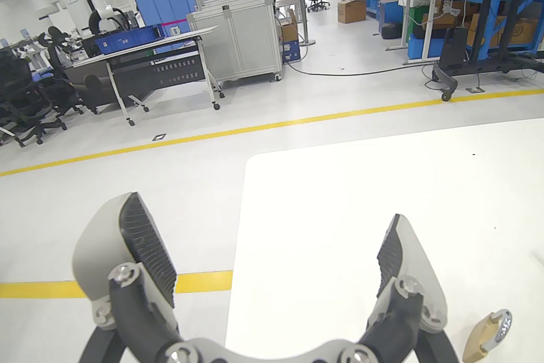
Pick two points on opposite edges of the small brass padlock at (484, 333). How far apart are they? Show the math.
Actual span ~ 2.6 cm
Edges: (475, 325), (496, 345)
Span in pixels = sqrt((496 - 475)**2 + (345 - 325)**2) = 29 px
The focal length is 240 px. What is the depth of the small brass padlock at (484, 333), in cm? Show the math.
Depth = focal length * actual span / span in pixels = 240 * 2.6 / 29 = 21.5 cm
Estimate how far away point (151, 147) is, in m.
2.264
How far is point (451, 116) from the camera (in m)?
1.797
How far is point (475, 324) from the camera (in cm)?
23.9
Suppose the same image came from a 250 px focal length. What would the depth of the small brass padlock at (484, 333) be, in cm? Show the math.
Depth = focal length * actual span / span in pixels = 250 * 2.6 / 29 = 22.4 cm
